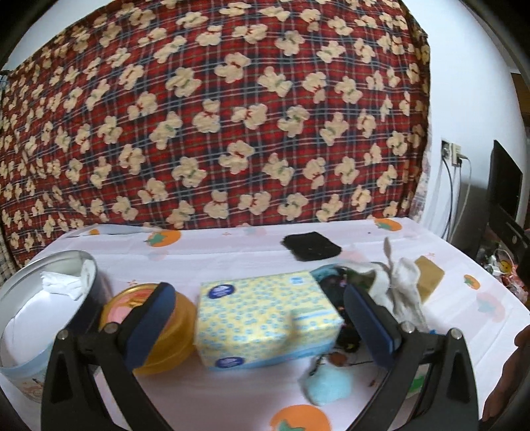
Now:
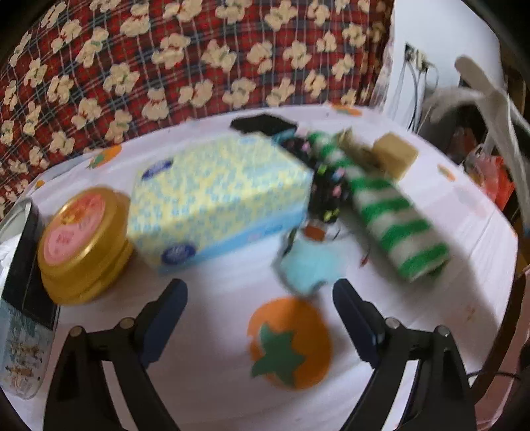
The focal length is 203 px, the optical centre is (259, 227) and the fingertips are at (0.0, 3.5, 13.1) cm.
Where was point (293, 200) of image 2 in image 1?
[325, 337]
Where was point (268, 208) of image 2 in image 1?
[304, 342]
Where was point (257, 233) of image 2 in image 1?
[293, 356]
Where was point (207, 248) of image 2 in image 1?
[252, 362]
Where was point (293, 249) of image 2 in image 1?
[317, 372]
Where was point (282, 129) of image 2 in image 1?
[327, 254]
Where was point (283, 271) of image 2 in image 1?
[306, 387]
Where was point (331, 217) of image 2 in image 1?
[352, 348]
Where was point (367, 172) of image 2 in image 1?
[394, 303]
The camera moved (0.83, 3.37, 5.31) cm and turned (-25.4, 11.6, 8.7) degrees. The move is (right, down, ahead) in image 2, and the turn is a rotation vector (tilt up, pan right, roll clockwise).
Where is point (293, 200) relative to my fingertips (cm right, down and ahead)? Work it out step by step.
In image 1: (325, 337)
Lens distortion: too large to triangulate
Depth by eye ≈ 14.7 cm
Right of the camera = (x - centre x) * depth / focal length = (293 - 259) * 14.7 / 203 = 2.5 cm
Down from the camera = (y - centre y) * depth / focal length = (200 - 227) * 14.7 / 203 = -2.0 cm
Offset = (right, down, depth) - fingertips = (2.5, -2.0, 14.7) - (0.0, 3.5, 13.1) = (2.5, -5.5, 1.6) cm
Between the fingers? no
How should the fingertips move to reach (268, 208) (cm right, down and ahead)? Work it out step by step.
In image 1: (304, 342)
Lens distortion: too large to triangulate
Depth by eye ≈ 14.2 cm
Right of the camera = (x - centre x) * depth / focal length = (268 - 259) * 14.2 / 203 = 0.6 cm
Down from the camera = (y - centre y) * depth / focal length = (208 - 227) * 14.2 / 203 = -1.3 cm
Offset = (right, down, depth) - fingertips = (0.6, -1.3, 14.2) - (0.0, 3.5, 13.1) = (0.6, -4.8, 1.1) cm
Between the fingers? no
